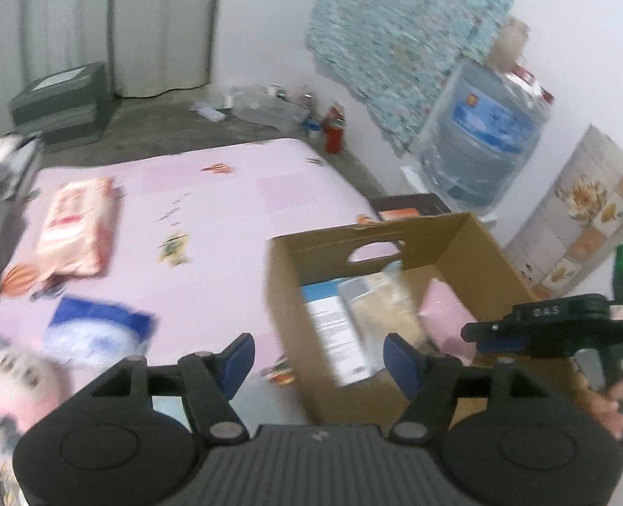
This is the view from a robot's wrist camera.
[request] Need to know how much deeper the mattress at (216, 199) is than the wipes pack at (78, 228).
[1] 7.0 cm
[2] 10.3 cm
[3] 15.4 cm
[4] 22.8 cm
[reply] 3
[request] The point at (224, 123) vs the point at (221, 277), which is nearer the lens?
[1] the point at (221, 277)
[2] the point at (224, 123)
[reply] 1
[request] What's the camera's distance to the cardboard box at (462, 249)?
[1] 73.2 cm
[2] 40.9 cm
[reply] 2
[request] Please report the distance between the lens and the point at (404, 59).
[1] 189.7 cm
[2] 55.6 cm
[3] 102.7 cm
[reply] 3
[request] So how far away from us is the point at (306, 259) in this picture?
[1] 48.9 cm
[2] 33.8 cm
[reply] 2
